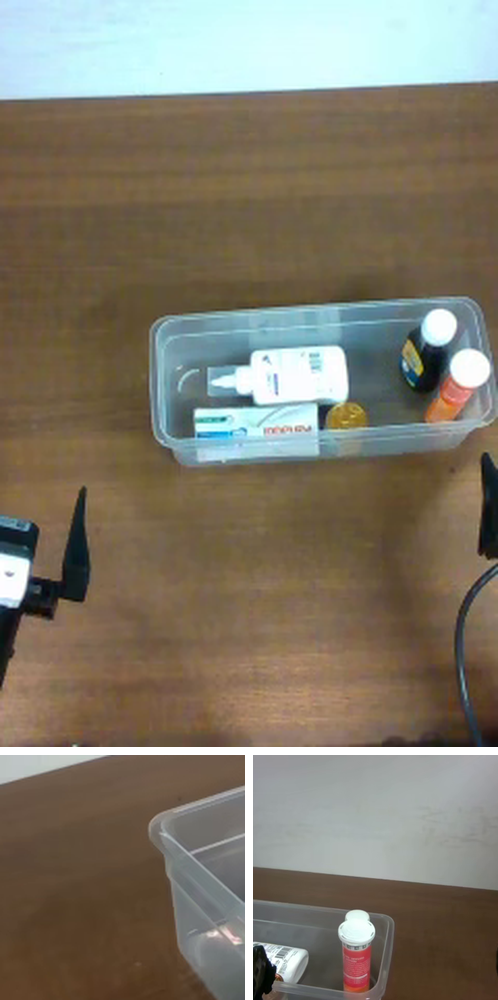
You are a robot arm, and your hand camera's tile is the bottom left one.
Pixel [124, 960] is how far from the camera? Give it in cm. I'd estimate 34.3 centimetres.
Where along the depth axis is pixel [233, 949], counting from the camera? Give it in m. It's roughly 0.261 metres from the lens.
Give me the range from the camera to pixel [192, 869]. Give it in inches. It's about 10.1 inches away.
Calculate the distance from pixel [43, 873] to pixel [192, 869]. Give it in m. Straight line: 0.209 metres.
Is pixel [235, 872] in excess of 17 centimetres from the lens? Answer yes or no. Yes.
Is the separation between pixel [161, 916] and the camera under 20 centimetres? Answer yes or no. No.
